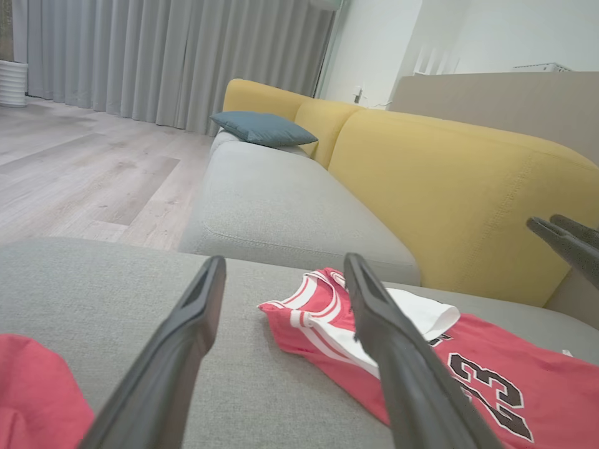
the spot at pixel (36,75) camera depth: 296 cm
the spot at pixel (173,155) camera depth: 232 cm
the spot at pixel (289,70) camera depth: 344 cm
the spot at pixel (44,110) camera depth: 259 cm
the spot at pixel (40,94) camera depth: 303 cm
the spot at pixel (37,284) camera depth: 30 cm
